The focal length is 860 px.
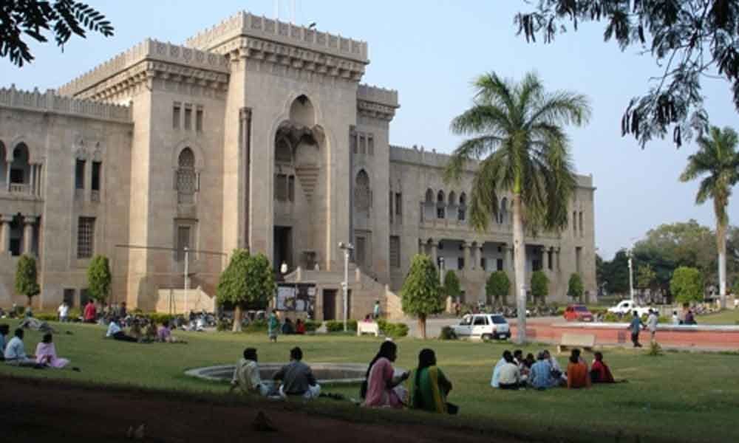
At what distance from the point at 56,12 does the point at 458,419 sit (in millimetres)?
6366

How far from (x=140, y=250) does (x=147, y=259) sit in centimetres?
86

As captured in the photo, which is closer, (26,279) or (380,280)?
(26,279)

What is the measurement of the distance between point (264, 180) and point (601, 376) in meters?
31.1

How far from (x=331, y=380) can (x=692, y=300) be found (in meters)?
37.1

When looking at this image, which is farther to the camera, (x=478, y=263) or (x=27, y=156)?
(x=478, y=263)

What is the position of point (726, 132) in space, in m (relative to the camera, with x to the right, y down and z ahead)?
(21.00, -5.23, 50.84)

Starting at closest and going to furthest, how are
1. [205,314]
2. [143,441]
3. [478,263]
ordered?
1. [143,441]
2. [205,314]
3. [478,263]

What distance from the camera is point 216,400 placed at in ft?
36.4

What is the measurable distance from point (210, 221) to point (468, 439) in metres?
38.9

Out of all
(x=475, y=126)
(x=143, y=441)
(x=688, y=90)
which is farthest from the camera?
(x=475, y=126)

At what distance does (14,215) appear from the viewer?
139 feet

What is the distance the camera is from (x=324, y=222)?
1949 inches

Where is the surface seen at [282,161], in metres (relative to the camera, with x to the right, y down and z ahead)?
(-5.07, -3.52, 50.53)

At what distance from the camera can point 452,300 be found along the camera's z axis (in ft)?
189

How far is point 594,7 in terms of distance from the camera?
927cm

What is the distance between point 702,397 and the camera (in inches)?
589

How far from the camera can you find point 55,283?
4272 centimetres

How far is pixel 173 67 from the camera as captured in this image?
4481 cm

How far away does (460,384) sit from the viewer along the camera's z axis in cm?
1695

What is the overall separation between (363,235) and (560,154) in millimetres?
25116

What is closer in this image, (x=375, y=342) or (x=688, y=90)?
(x=688, y=90)

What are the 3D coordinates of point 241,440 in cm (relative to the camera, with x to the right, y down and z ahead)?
(-120, 205, 808)
